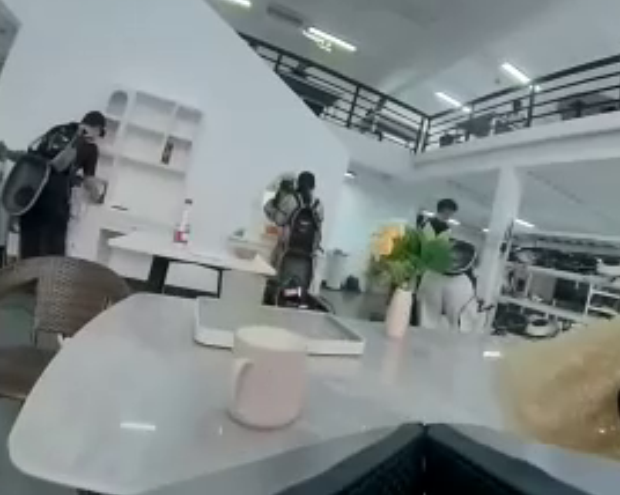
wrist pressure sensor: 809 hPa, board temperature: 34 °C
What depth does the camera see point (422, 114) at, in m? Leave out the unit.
5.66
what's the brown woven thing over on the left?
a wicker chair
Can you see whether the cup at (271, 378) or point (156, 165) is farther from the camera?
point (156, 165)
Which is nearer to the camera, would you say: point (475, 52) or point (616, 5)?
point (616, 5)
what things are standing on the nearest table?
a mug, a tray and a vase of flowers
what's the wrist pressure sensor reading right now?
the wrist pressure sensor reads 809 hPa.
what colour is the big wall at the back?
the wall is white.
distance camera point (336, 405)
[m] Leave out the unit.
0.44
